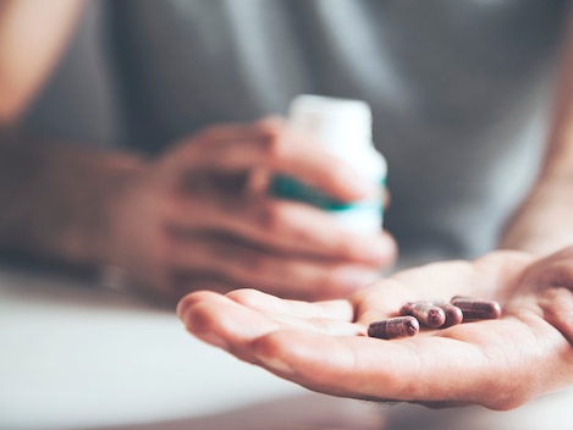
**larger object among the pill seen at [394, 327] and the white bottle cap? Answer in a sentence.**
bigger is the white bottle cap

**I'd like to know the width of the pill bottle seen at [345, 145]. Roughly is fine. Answer in a sentence.**
My estimate is 5 cm.

**Figure out the length of the brown capsule seen at [477, 308]. Roughly is fine. Tell me briefly.**
Estimated 2 cm.

**Report the depth value at the pill seen at [394, 327]. Roughly is fine. Tell me briefly.**
48 cm.

**width check, the brown capsule seen at [477, 308] vs 2 cm: is it wider
Write 1 for yes and 0 for no.**
0

**I'm trying to figure out if the brown capsule seen at [477, 308] or the pill bottle seen at [345, 145] is closer to the camera. Which? Tell me briefly.**
The brown capsule.

